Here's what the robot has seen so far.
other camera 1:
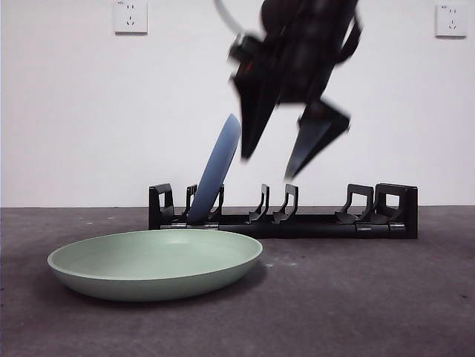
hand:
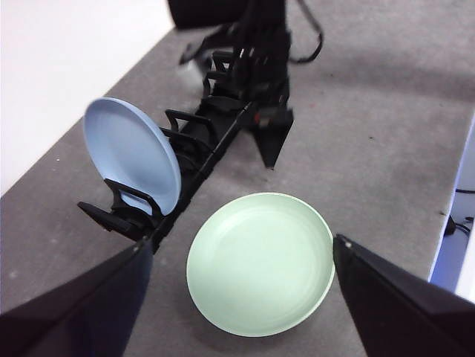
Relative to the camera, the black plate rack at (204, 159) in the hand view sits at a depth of 0.584 m.
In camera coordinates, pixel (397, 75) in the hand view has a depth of 0.612 m.
